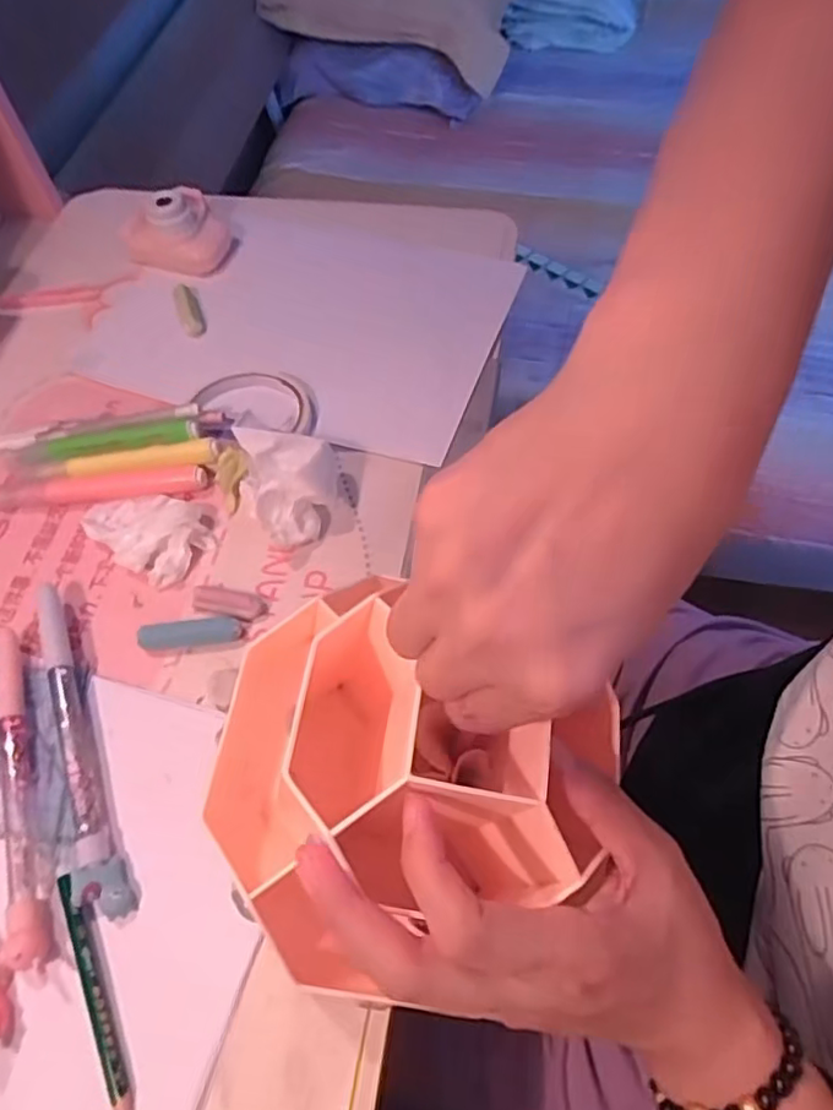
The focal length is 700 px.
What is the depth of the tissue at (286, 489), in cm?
42.0
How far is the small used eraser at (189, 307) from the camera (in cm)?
53.1
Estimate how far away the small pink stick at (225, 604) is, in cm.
40.4
